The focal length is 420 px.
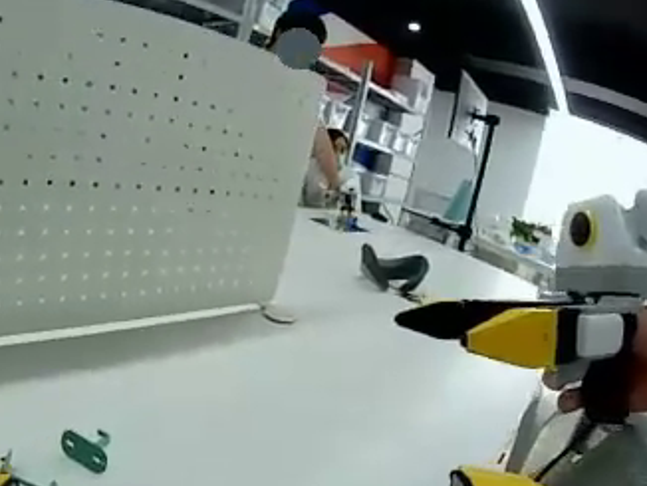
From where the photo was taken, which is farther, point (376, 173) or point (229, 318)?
point (376, 173)

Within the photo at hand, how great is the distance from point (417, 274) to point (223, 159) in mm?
620

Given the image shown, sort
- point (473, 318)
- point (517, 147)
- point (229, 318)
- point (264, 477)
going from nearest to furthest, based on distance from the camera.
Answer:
point (473, 318), point (264, 477), point (229, 318), point (517, 147)

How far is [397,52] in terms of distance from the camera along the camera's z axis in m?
5.033

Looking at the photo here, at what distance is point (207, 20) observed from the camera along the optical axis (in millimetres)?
2585

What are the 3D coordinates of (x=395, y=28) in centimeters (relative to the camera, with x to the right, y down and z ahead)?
(100.6, -261.2, 465.9)

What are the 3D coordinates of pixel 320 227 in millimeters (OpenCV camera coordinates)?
(-10, -57, 1527)

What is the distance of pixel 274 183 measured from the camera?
589 mm

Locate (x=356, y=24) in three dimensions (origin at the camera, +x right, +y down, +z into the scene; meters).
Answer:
(0.496, -2.526, 4.434)

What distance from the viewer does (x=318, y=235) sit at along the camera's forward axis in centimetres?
136.7

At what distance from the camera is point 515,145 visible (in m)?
5.400

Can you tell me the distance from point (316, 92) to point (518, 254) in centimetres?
302.1

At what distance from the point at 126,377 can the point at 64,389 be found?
6.9cm

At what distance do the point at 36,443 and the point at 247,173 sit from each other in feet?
1.332

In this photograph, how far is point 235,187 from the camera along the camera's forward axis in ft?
1.751

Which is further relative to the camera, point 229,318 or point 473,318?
point 229,318

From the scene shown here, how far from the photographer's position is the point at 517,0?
10.349 ft

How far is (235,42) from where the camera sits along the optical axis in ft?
1.503

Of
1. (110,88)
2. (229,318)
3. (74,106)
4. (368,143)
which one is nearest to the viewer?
(74,106)

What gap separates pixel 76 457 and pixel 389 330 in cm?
56.7

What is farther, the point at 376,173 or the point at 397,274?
the point at 376,173

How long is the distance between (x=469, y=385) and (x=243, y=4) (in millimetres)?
3027

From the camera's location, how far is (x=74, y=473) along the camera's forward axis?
9.22 inches
